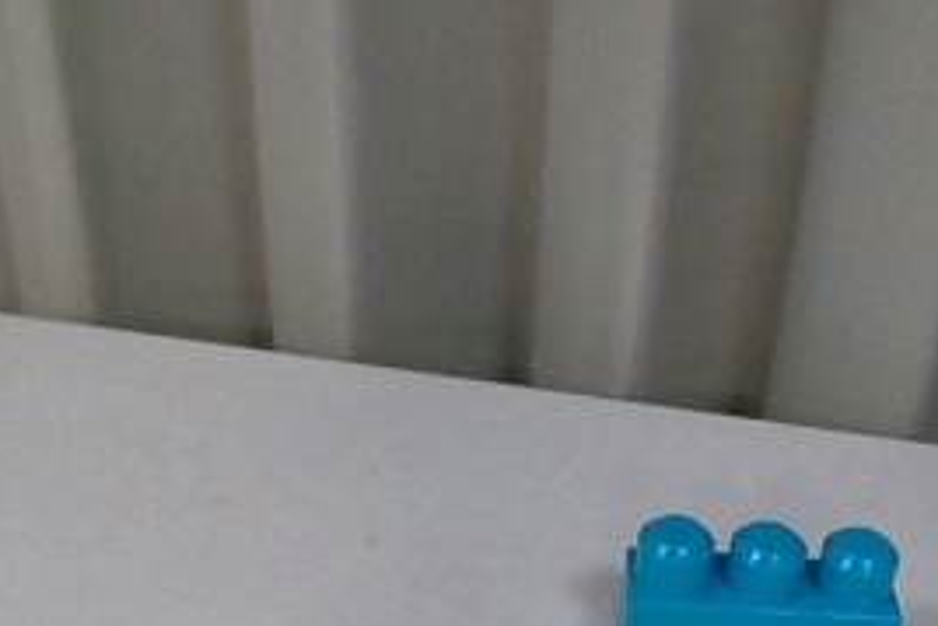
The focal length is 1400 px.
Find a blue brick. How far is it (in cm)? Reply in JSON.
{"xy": [806, 620], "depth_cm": 48.8}
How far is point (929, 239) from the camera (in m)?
0.653
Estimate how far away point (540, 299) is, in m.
0.724
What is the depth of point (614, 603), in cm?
55.3
